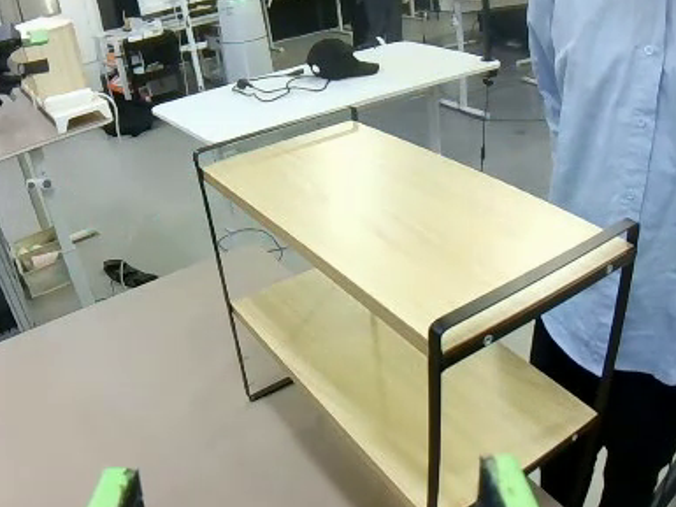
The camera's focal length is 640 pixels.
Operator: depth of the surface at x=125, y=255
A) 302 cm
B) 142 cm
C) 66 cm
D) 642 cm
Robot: A
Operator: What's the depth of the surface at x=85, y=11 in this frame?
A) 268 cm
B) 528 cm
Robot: B
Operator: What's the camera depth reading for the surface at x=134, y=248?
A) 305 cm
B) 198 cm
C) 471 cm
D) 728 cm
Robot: A
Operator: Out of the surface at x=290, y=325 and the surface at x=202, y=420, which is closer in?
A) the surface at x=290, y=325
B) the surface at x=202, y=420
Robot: A
